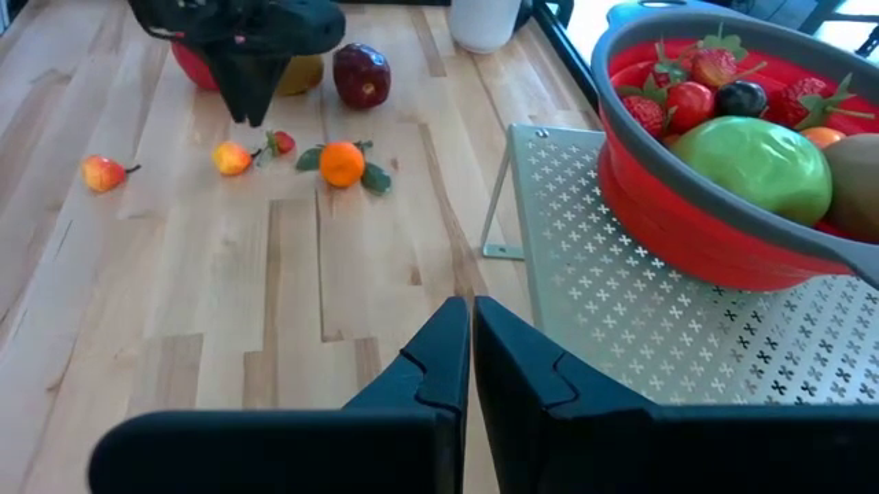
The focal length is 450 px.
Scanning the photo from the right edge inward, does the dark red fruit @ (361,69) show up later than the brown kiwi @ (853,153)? yes
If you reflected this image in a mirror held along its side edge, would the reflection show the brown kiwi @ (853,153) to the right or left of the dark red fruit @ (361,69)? left
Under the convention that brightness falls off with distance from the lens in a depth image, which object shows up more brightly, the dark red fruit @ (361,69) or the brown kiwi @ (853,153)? the brown kiwi
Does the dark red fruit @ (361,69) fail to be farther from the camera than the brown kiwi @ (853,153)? no
